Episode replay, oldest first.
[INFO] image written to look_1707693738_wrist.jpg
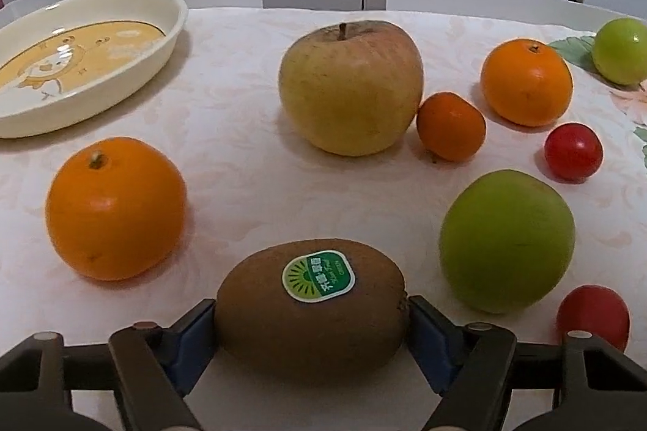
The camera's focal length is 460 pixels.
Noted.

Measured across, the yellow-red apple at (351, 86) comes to 2.7 inches.
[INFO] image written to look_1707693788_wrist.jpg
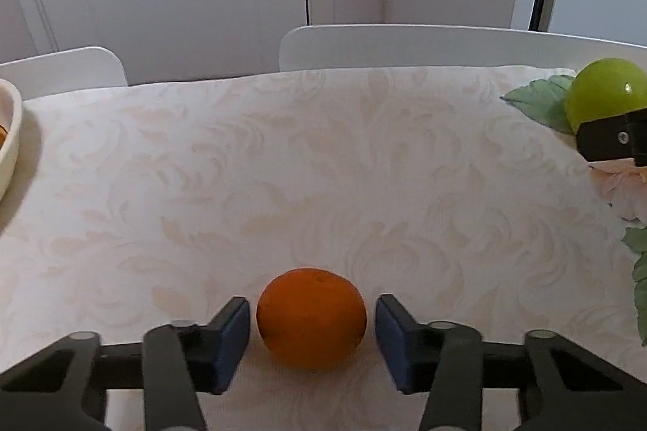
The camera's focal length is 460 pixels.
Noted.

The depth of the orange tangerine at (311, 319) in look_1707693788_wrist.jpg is 5.2 inches.
